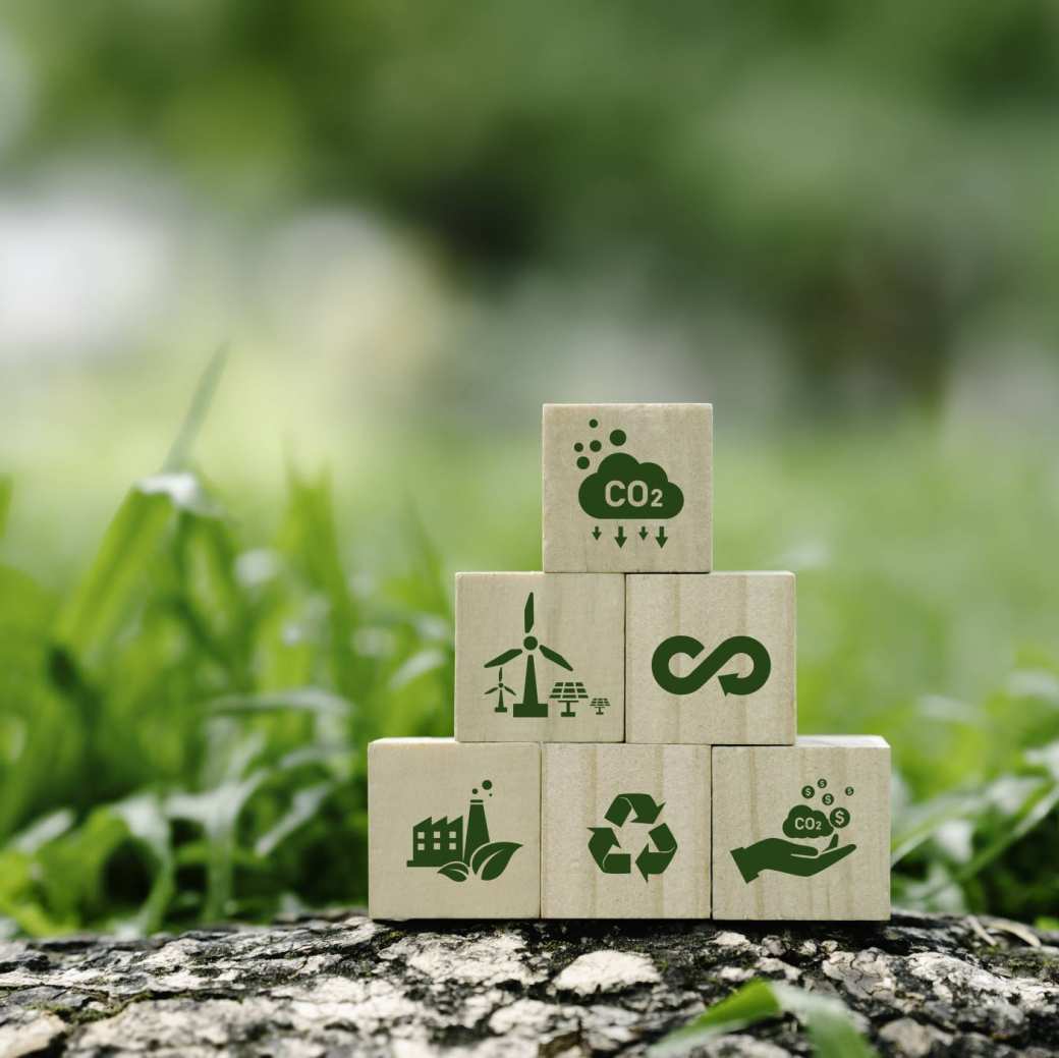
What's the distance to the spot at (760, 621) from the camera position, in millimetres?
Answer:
294 mm.
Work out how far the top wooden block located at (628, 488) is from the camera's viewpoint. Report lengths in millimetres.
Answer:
297 mm.
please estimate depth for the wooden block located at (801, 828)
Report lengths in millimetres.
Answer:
292 mm.
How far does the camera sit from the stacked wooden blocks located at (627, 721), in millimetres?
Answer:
294 mm.
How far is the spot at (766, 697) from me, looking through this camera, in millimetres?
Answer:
294 mm.
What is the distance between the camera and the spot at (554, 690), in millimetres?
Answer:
294 mm.
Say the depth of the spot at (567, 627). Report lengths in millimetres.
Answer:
295 mm.
